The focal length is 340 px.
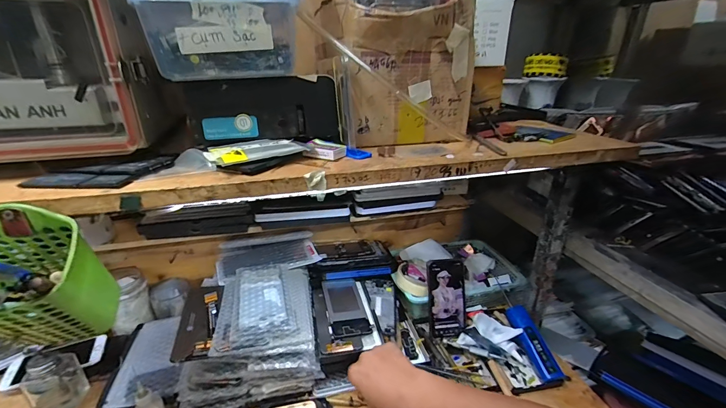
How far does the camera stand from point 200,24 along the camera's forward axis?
1.065ft

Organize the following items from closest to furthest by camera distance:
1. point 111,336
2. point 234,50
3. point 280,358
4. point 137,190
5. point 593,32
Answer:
point 137,190 < point 234,50 < point 280,358 < point 111,336 < point 593,32

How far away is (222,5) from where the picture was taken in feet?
1.060

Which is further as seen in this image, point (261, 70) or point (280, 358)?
point (280, 358)

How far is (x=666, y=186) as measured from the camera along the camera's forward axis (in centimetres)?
45.7

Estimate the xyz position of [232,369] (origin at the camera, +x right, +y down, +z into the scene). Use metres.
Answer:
(-0.187, 0.238, 0.483)

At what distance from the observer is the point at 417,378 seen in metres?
0.442

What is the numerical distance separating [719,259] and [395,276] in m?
0.470

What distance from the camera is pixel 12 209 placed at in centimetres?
28.2

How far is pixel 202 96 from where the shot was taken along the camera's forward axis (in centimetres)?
38.9

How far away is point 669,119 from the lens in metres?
0.672

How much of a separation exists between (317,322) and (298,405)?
0.128 m

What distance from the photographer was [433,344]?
0.609 m

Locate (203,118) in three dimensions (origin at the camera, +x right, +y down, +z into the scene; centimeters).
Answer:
(-18.8, -10.1, 39.5)

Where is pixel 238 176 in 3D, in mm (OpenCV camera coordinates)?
(-125, -27, 337)

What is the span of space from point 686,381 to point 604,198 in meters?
0.298

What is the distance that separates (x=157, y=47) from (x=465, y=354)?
0.629 metres

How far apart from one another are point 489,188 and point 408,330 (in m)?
0.366

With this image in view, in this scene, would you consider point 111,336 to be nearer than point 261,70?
No

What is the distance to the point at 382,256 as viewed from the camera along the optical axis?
0.711 metres

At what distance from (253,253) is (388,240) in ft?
1.018

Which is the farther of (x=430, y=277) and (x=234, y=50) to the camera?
(x=430, y=277)

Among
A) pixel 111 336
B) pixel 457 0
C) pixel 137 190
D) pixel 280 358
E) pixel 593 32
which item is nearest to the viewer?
pixel 137 190
